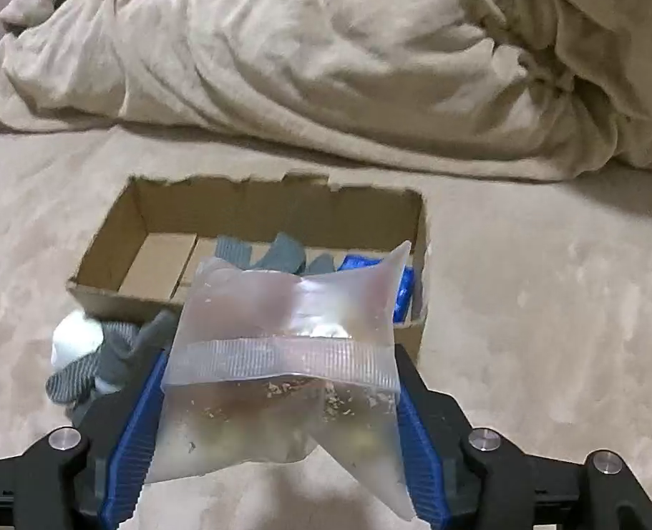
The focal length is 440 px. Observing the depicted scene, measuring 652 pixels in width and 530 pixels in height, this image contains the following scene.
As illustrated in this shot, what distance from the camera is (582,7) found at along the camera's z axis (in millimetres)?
311

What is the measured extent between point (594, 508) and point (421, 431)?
1.49 inches

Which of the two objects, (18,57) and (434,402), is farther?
(18,57)

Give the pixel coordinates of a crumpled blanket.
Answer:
(388, 41)

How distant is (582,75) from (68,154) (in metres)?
0.65

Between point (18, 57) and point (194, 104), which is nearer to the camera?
point (194, 104)

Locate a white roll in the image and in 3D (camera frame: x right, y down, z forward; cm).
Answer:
(76, 339), at (-18.4, 5.8, 28.9)

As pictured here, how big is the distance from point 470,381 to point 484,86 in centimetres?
27.1

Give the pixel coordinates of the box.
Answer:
[109,292]

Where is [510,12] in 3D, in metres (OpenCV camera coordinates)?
(0.201, -0.256, 0.377)

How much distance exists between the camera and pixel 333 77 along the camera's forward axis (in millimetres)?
411

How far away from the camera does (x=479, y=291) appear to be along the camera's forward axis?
1.147ft

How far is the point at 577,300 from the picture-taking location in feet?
1.10

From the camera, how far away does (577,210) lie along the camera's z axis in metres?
0.41

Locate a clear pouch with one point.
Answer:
[288, 364]

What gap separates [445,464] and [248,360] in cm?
4.8

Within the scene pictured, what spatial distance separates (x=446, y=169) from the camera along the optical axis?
0.44 metres

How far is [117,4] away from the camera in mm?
474

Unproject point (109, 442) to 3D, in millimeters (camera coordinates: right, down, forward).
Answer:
(-39, 34, 70)

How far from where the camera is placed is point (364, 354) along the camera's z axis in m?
0.10
